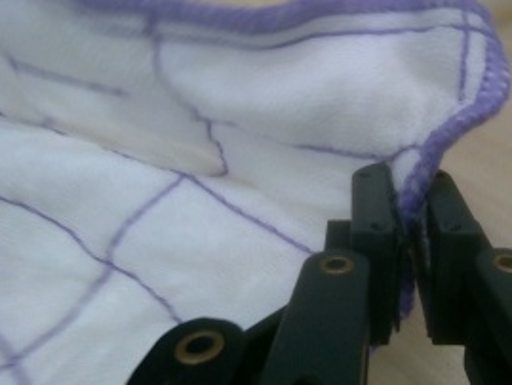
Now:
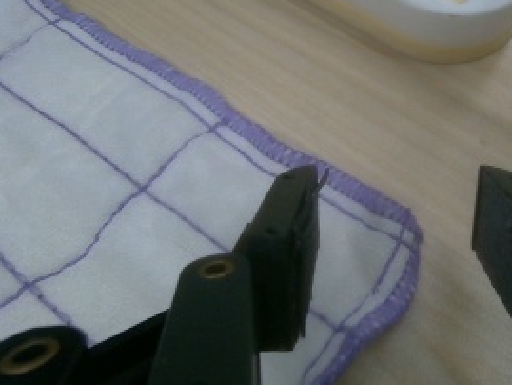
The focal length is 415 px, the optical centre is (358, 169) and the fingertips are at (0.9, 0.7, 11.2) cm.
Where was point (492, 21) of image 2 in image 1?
out of view
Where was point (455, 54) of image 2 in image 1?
[505, 13]
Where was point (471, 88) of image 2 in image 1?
out of view
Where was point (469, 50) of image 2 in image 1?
out of view
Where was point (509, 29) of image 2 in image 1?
out of view
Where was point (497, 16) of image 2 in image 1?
out of view
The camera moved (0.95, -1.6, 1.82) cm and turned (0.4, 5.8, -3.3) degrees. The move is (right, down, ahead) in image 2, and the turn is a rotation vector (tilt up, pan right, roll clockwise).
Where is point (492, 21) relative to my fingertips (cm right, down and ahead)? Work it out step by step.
Same point in image 1: out of view, so can't triangulate
Depth ≈ 14.7 cm
Right of the camera = (x - centre x) * depth / focal length = (492 - 358) * 14.7 / 415 = 4.7 cm
Down from the camera = (y - centre y) * depth / focal length = (21 - 169) * 14.7 / 415 = -5.2 cm
Offset = (right, down, depth) - fingertips = (4.7, -5.2, 14.7) - (0.9, 0.7, 11.2) = (3.8, -5.9, 3.5) cm
Between the fingers? no
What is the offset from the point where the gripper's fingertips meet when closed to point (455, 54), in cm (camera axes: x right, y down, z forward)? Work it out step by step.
Same point in image 1: (505, 13)
Lens distortion: small
Without the rotation = (505, 13) rotated by (-0.4, -5.8, 3.3) degrees = (467, 28)
Parallax in y = 28 - 54 = -26 px
Pixels from centre = 28 - 169 = -141 px
Depth = (focal length * move down - pixels from centre * move ahead) / parallax = (415 * (-1.6) - (-141) * 1.82) / (-26) = (-664 - (-256.62)) / (-26) = -407.38 / (-26) = 15.7 cm
Right of the camera = (x - centre x) * depth / focal length = (455 - 358) * 15.7 / 415 = 3.7 cm
Down from the camera = (y - centre y) * depth / focal length = (54 - 169) * 15.7 / 415 = -4.4 cm
Offset = (right, down, depth) - fingertips = (3.7, -4.4, 15.7) - (0.9, 0.7, 11.2) = (2.8, -5.1, 4.5) cm
Between the fingers? no
